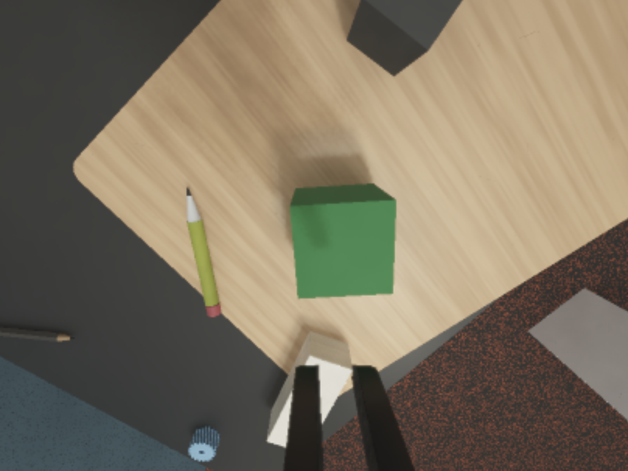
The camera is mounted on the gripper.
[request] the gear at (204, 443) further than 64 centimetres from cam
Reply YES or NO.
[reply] NO
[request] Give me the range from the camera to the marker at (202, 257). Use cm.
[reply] 21.4 centimetres
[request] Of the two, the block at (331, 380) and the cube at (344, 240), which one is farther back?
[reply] The block
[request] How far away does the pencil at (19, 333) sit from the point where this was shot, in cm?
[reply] 24.2 centimetres
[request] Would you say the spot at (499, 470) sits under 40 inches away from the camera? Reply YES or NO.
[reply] NO
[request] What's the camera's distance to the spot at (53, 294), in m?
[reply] 0.238 metres
